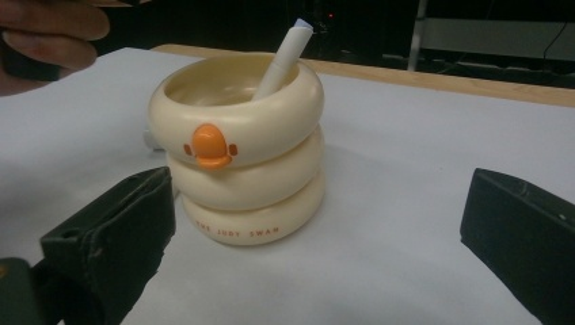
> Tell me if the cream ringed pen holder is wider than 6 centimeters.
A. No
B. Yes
B
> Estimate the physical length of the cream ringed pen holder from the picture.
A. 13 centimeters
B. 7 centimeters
A
